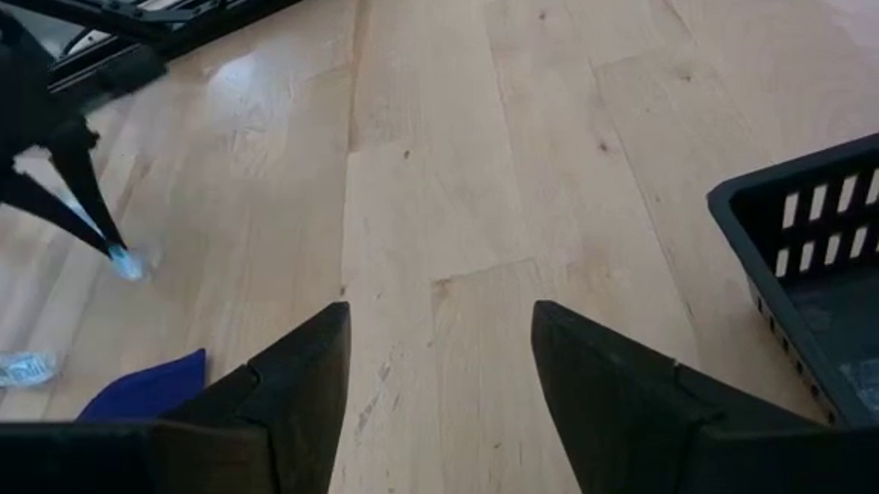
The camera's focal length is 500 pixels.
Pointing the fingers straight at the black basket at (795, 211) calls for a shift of 103 millimeters to the right and 14 millimeters up.
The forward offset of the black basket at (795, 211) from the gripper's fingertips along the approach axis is 36 millimeters.
